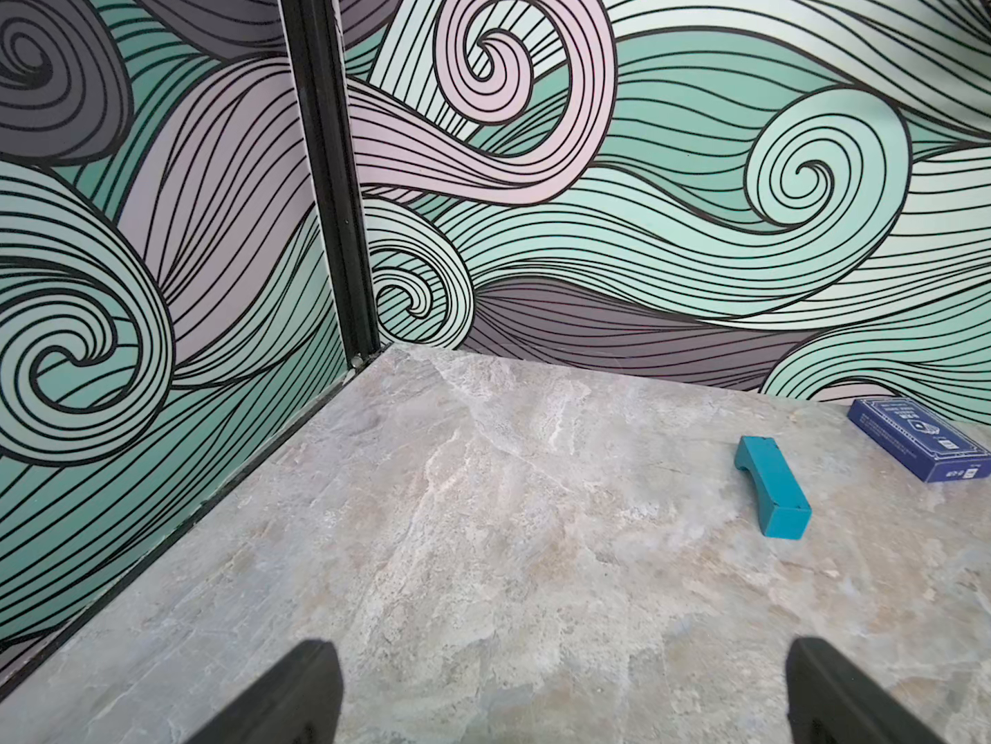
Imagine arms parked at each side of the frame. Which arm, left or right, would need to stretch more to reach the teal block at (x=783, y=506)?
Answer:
left
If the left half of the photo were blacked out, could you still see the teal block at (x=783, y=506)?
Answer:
yes
